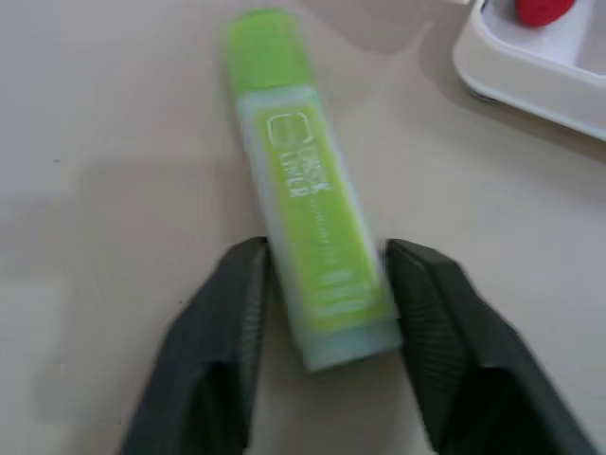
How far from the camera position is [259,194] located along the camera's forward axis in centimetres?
10.1

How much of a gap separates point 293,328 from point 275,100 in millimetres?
64

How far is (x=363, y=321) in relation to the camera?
0.276 feet

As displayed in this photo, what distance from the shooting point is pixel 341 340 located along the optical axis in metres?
0.083

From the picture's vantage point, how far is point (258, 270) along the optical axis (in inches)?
3.65

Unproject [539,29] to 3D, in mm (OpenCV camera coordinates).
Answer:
(82, -69, 128)

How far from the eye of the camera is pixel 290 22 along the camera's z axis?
123mm

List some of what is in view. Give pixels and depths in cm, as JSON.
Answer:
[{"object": "green marker", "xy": [309, 190], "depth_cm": 9.6}]

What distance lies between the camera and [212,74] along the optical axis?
0.418ft

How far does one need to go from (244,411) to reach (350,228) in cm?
4.7

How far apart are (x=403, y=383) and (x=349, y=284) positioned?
0.028m

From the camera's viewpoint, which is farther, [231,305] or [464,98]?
[464,98]

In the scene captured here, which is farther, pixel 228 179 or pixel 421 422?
pixel 228 179

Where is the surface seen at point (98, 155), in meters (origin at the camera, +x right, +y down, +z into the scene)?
(-0.064, -0.023, 0.115)

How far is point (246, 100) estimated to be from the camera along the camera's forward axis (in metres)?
0.109

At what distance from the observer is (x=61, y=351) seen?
0.092 meters

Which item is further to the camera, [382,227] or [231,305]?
[382,227]

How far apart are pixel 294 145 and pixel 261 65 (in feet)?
0.100
